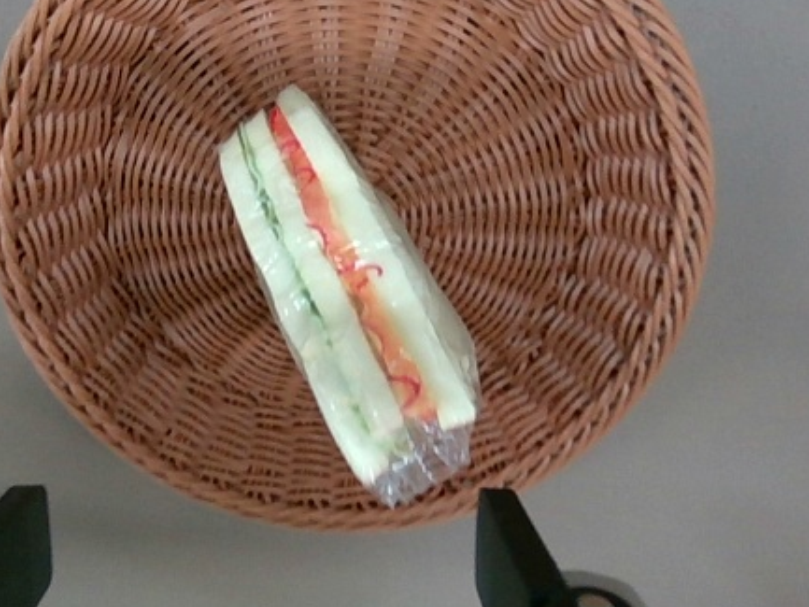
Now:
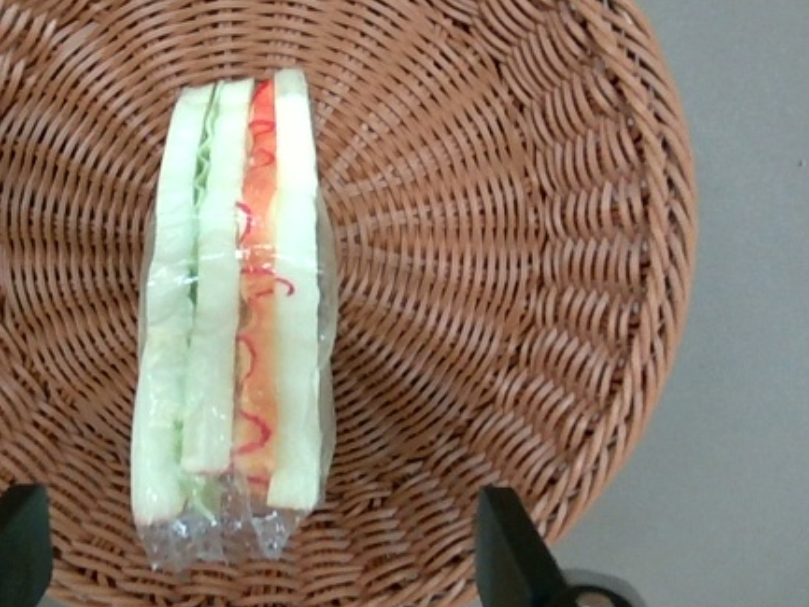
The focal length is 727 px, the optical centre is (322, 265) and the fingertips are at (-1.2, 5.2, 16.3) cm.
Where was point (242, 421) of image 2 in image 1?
[396, 384]
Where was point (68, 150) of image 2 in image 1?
[164, 232]
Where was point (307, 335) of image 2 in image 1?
[409, 299]
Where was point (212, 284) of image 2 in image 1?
[323, 297]
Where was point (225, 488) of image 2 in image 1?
[407, 433]
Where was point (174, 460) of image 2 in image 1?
[366, 434]
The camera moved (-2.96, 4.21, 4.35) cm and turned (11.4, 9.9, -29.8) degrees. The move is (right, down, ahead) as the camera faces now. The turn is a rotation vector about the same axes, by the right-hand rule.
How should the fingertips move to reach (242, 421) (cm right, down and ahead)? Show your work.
In image 1: (396, 384)
Lens distortion: small
Corrected for the turn = (396, 384) rotated by (-11.4, -9.9, 29.8) degrees = (164, 524)
Parallax in y = 524 - 421 = 103 px
Pixels from centre = 524 - 265 = 259 px
Depth = (focal length * move down - pixels from centre * move ahead) / parallax = (727 * 4.21 - 259 * 4.35) / 103 = (3060.67 - 1126.65) / 103 = 1934.02 / 103 = 18.8 cm
Right of the camera = (x - centre x) * depth / focal length = (242 - 322) * 18.8 / 727 = -2.1 cm
Down from the camera = (y - centre y) * depth / focal length = (421 - 265) * 18.8 / 727 = 4.0 cm
Offset = (right, down, depth) - fingertips = (-2.1, 4.0, 18.8) - (-1.2, 5.2, 16.3) = (-0.9, -1.2, 2.5) cm
Between the fingers? no
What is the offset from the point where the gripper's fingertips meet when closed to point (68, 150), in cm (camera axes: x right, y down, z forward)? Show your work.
In image 1: (164, 232)
Lens distortion: small
Corrected for the turn = (164, 232) rotated by (-11.4, -9.9, 29.8) degrees = (34, 261)
Parallax in y = 261 - 150 = 111 px
Pixels from centre = 261 - 265 = -4 px
Depth = (focal length * move down - pixels from centre * move ahead) / parallax = (727 * 4.21 - (-4) * 4.35) / 111 = (3060.67 - (-17.4)) / 111 = 3078.07 / 111 = 27.7 cm
Right of the camera = (x - centre x) * depth / focal length = (68 - 322) * 27.7 / 727 = -9.7 cm
Down from the camera = (y - centre y) * depth / focal length = (150 - 265) * 27.7 / 727 = -4.4 cm
Offset = (right, down, depth) - fingertips = (-9.7, -4.4, 27.7) - (-1.2, 5.2, 16.3) = (-8.5, -9.6, 11.4) cm
Between the fingers? no
